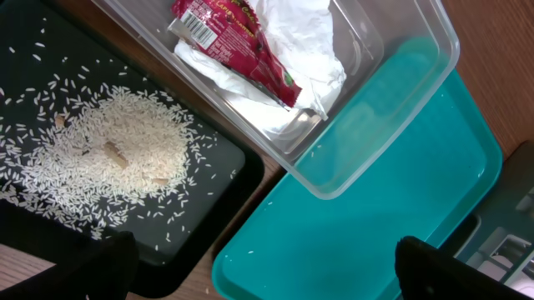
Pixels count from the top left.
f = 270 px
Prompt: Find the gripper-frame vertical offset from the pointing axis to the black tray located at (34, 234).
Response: It's 112 mm down in the gripper's frame.

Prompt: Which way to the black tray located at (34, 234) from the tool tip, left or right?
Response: I'd say left.

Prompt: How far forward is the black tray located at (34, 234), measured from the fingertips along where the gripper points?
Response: 123 mm from the fingertips.

